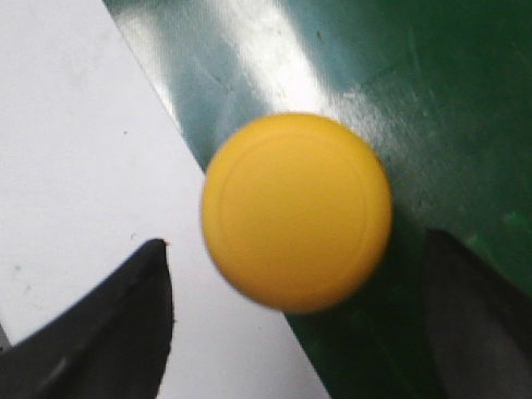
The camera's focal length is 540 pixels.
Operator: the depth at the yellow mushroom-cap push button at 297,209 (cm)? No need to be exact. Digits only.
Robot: 11
